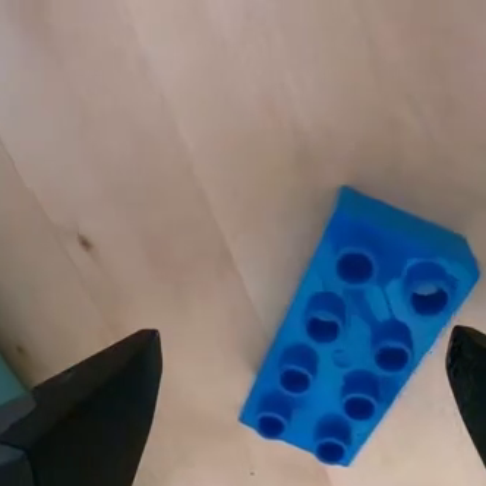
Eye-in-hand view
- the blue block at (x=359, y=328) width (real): 3.4 cm
